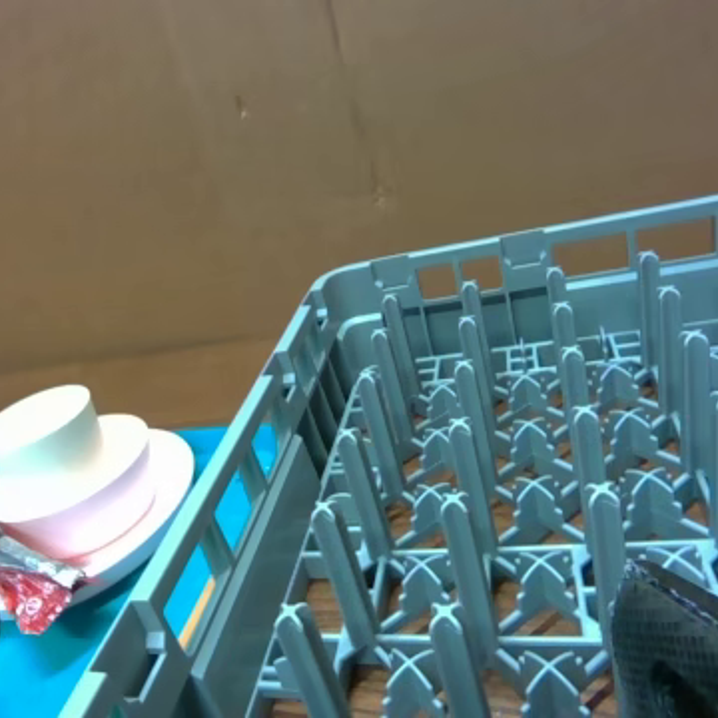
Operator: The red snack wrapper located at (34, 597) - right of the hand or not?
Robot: no
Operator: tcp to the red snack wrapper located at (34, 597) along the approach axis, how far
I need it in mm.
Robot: 189 mm
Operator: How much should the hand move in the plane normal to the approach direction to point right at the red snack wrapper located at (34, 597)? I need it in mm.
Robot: 145 mm left and 192 mm down
